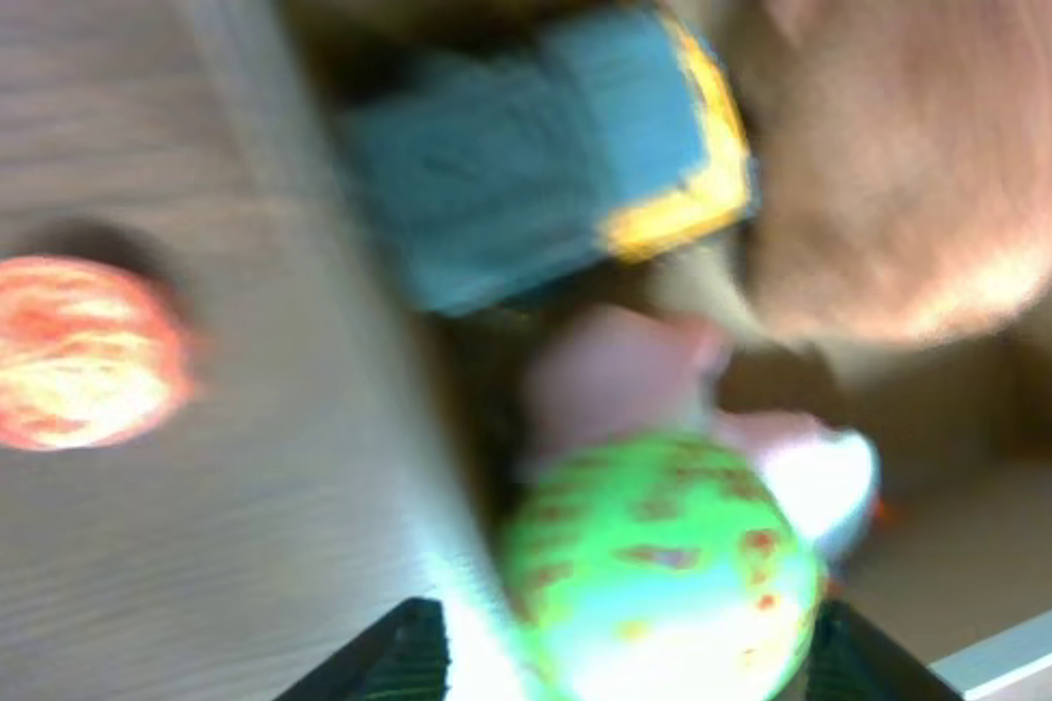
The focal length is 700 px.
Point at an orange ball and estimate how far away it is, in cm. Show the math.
Position in the image: (59, 376)
Endpoints: (50, 257), (64, 447)
Span in the image = √((64 − 50)² + (447 − 257)²) = 191 px
Real span ≈ 5.1 cm
Depth = focal length × real span / span in the image = 700 × 5.1 / 191 = 18.7 cm
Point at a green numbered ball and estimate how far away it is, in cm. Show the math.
Position in the image: (662, 572)
Endpoints: (537, 672), (775, 505)
Span in the image = √((775 − 537)² + (672 − 505)²) = 291 px
Real span ≈ 5.7 cm
Depth = focal length × real span / span in the image = 700 × 5.7 / 291 = 13.7 cm
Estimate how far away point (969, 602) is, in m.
0.164
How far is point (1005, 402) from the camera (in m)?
0.245
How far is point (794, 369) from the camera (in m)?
0.235
